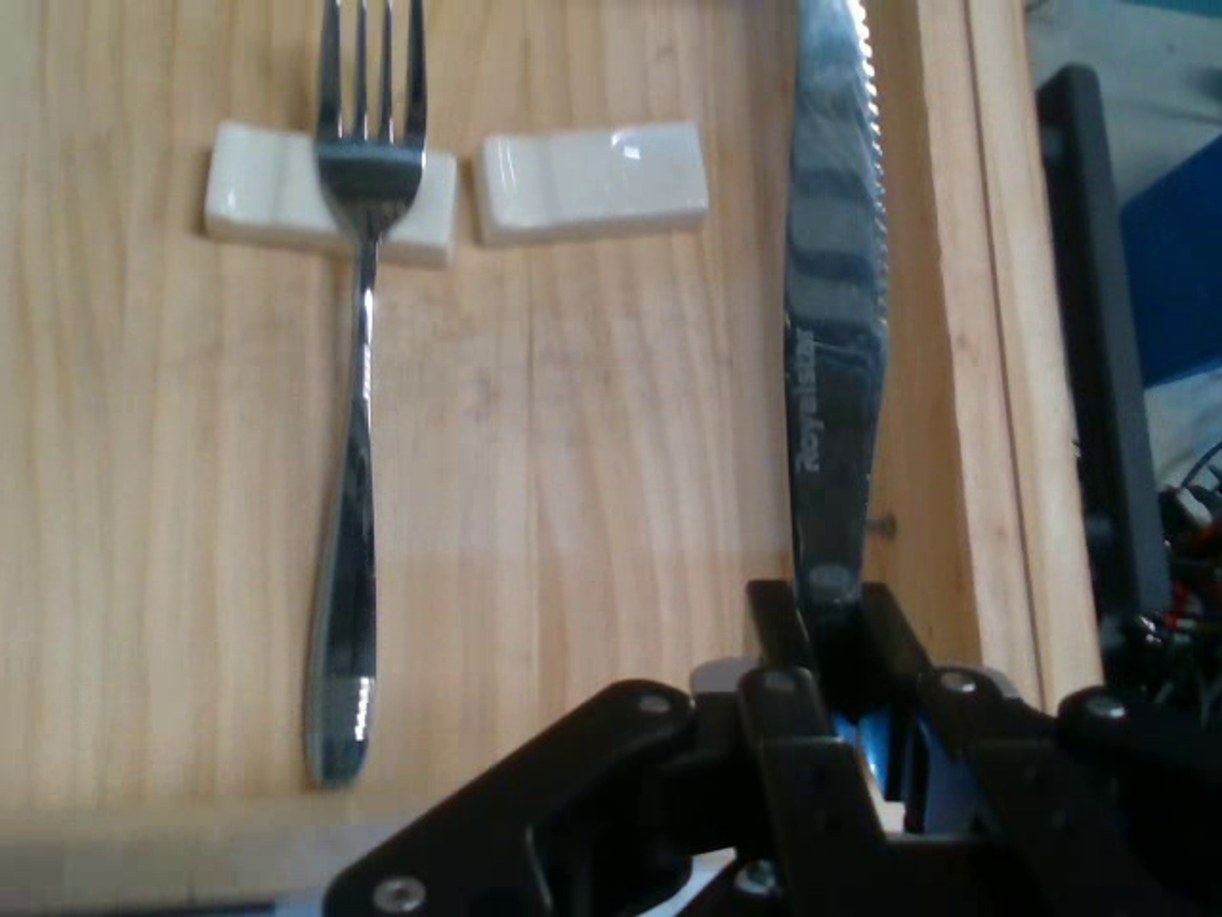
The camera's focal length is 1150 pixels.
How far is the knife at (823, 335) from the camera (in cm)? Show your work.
Actual size: about 1.4 cm
Endpoints: (785, 335), (886, 335)
Size in pixels = 886 - 785 = 101 px
Distance from the camera = focal length * actual size / size in pixels = 1150 * 1.4 / 101 = 15.9 cm
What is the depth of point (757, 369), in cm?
38.6
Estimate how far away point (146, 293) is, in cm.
35.5
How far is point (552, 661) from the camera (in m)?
0.355
